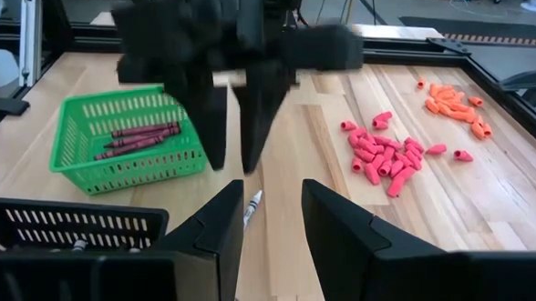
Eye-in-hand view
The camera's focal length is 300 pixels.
The green tray at (131, 142) is on the left or the right of the end effector? Answer in a sentence.

I'm going with left.

Would the green tray at (131, 142) remain out ahead of the end effector after it moves 20 inches forward?

No.

